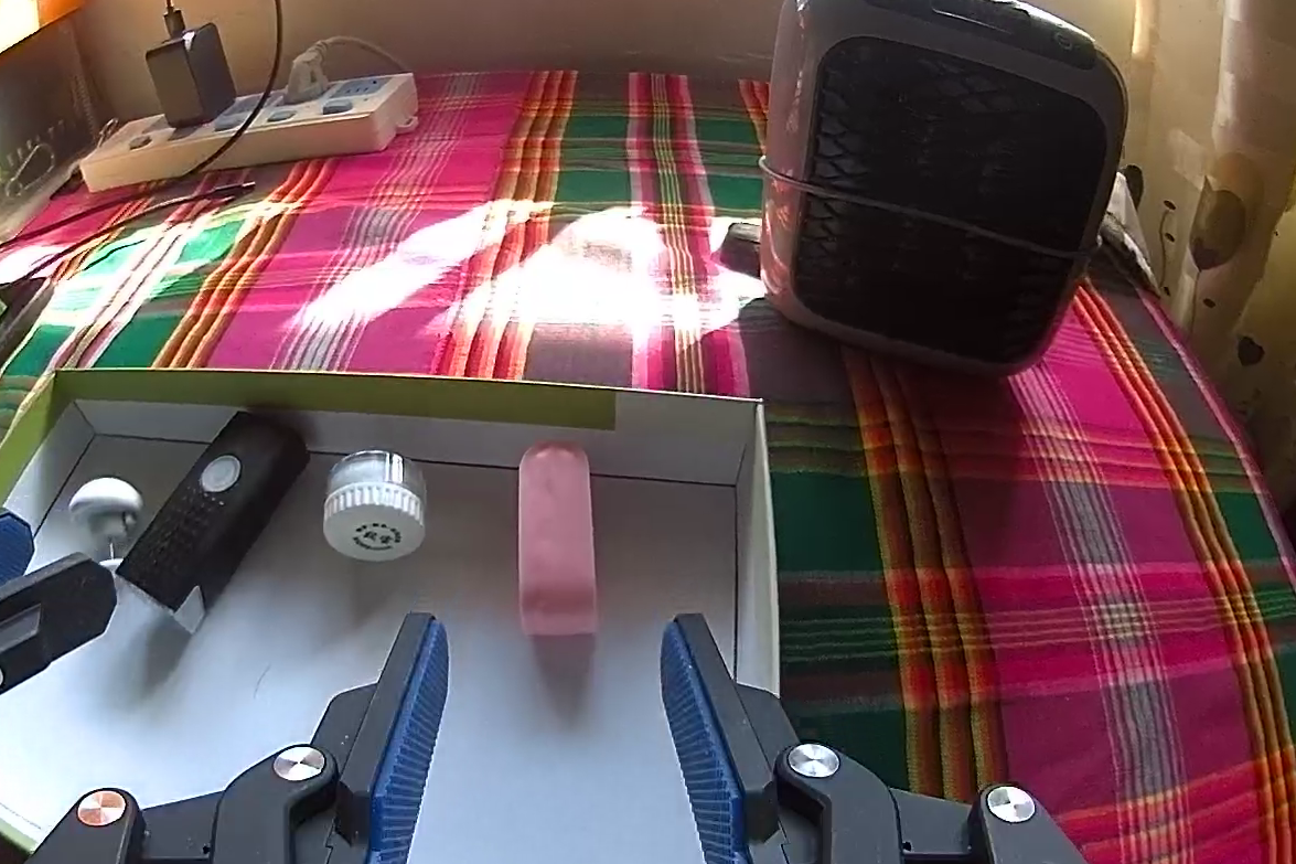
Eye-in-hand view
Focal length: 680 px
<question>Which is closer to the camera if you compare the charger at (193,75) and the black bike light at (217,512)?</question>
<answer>The black bike light</answer>
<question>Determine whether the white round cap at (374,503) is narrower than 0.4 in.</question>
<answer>No</answer>
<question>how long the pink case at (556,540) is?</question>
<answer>1.9 in</answer>
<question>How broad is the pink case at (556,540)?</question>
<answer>0.7 in</answer>
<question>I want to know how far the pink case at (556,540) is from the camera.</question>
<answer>6.2 in</answer>
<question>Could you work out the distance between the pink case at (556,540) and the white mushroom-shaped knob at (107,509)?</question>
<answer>5.4 in</answer>
